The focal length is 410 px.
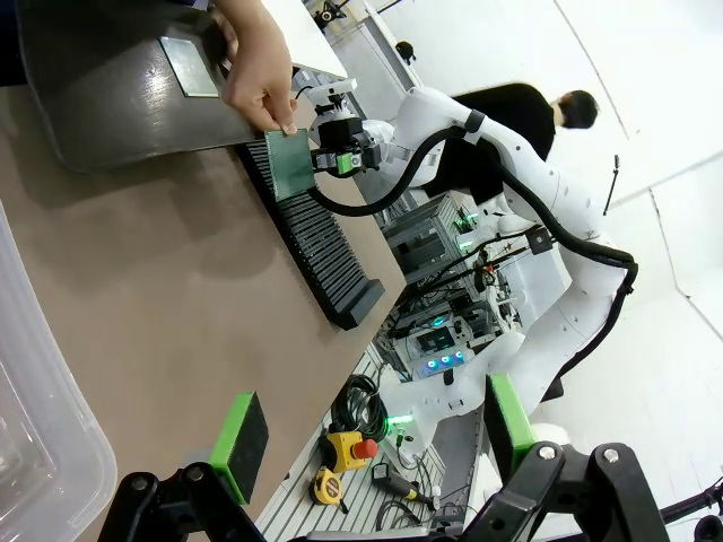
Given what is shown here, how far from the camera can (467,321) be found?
9.219 ft

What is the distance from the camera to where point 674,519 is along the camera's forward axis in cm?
65.3

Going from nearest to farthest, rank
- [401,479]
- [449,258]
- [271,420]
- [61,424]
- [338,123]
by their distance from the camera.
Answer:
1. [61,424]
2. [271,420]
3. [338,123]
4. [401,479]
5. [449,258]

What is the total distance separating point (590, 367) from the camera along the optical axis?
379.2 centimetres

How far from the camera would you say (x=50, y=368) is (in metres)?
0.228

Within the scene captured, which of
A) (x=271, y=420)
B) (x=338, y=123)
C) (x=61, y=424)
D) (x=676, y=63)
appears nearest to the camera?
(x=61, y=424)

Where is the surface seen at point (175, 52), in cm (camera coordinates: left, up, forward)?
(32.0, 38.7, 58.2)

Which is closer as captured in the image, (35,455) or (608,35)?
(35,455)

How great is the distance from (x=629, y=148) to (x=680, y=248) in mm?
1262

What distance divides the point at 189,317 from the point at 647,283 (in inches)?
187.98

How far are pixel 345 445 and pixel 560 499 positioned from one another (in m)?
0.725

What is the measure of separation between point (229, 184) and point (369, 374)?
0.621 meters

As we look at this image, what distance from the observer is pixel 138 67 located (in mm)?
499

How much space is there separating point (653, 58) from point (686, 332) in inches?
107.71

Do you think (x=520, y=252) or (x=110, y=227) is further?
(x=520, y=252)

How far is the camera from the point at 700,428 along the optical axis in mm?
2225

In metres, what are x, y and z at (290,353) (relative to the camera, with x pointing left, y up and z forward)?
(0.106, -0.116, 0.603)

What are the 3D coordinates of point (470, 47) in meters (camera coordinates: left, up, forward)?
(-1.086, 2.277, 3.540)

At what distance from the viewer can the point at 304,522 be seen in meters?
0.650

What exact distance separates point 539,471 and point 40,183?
18.98 inches

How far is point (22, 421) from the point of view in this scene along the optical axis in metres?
0.245

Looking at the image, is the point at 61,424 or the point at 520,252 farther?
the point at 520,252

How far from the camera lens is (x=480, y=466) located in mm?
1199
